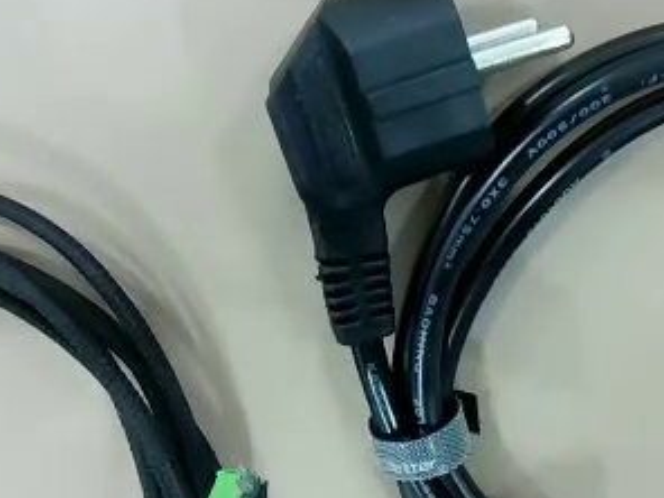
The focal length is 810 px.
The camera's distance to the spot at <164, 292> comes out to 0.184 metres.
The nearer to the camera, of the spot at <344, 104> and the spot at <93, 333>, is the spot at <344, 104>.
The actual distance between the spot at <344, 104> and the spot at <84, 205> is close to 0.076 metres.
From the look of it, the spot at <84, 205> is 0.182 metres from the camera.
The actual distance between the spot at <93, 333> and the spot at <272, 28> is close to 0.073 metres.
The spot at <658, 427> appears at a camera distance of 0.170 metres.
